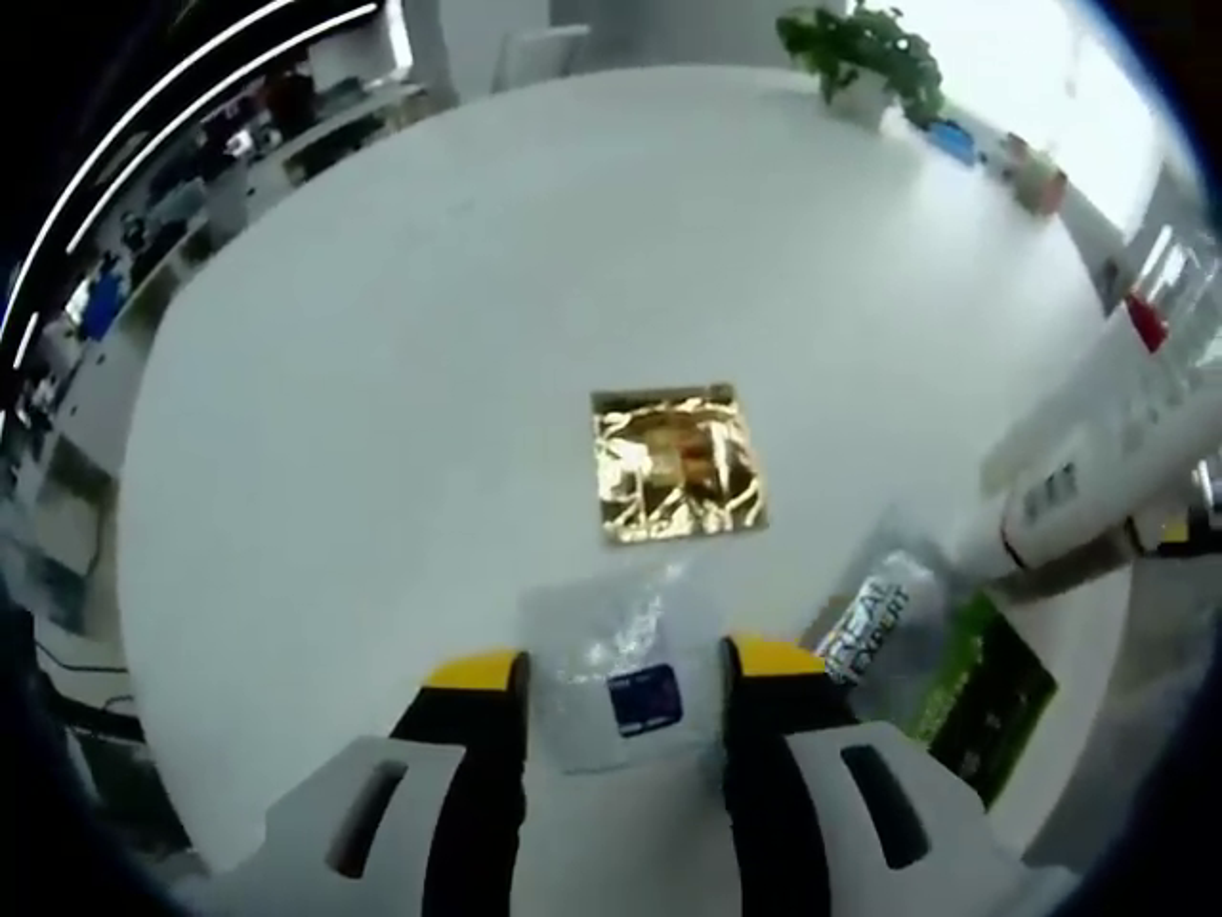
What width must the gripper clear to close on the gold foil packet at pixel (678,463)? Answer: For the gold foil packet at pixel (678,463), the width is 6.2 cm.
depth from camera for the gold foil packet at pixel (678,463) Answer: The gold foil packet at pixel (678,463) lies at roughly 15.6 cm from the camera.
